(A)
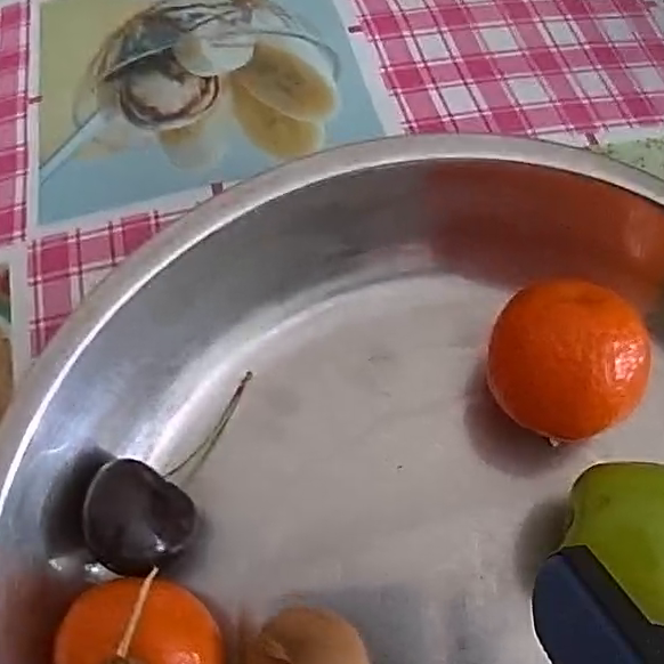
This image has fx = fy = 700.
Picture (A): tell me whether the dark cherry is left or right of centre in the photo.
Left
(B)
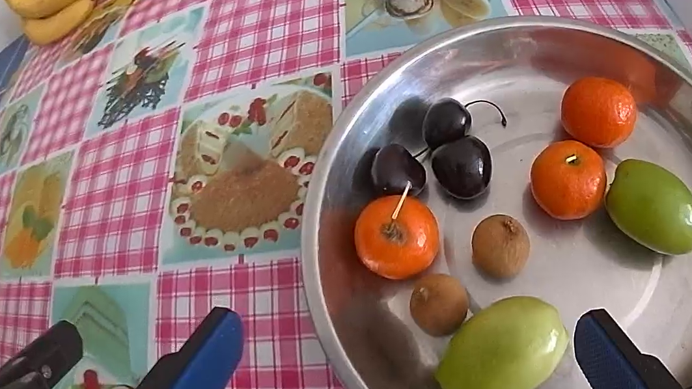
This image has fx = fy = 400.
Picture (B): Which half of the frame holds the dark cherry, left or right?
Right
